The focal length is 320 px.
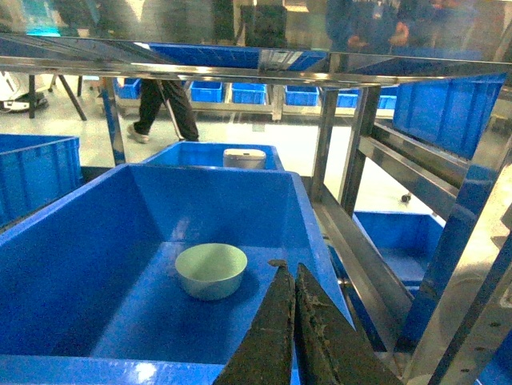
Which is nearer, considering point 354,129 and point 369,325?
point 369,325

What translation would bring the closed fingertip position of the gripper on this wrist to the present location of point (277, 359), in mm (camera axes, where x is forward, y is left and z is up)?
(-38, 6, -9)

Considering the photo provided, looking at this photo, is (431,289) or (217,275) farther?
(217,275)

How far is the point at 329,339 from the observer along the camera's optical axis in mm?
68

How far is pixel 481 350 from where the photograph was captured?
435 millimetres

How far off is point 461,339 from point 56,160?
3.422 feet

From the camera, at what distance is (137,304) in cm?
49.1

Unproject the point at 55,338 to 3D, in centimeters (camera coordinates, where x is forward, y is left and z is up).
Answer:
(41.1, 26.6, -17.9)

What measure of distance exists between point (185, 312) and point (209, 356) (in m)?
0.090

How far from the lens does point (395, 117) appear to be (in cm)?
102.9

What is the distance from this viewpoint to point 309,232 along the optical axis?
38.4 centimetres

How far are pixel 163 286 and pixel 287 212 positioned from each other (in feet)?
0.855

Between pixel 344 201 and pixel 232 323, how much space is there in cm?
69.3

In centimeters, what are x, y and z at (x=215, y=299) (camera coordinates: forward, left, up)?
(50.0, 7.2, -15.6)

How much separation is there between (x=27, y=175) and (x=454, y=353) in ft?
3.214

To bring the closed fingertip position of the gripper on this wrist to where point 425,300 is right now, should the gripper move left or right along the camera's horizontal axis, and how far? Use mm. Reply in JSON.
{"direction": "right", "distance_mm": 185}

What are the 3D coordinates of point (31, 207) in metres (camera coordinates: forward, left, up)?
(0.830, 0.600, -0.022)

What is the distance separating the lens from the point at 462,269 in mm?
330

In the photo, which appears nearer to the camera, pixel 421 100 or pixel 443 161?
pixel 443 161

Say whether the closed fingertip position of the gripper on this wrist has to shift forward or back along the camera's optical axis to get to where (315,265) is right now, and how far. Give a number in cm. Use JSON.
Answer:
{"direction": "forward", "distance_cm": 22.1}

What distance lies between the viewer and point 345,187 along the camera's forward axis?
104.1cm

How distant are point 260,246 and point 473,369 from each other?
0.403 metres

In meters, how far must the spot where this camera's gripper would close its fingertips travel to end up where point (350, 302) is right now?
0.558

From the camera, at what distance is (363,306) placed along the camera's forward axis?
55.3cm

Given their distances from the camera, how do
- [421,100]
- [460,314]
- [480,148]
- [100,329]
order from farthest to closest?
[421,100], [100,329], [460,314], [480,148]

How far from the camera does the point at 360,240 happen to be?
2.364ft

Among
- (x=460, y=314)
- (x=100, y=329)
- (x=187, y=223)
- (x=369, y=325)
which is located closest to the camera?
(x=460, y=314)
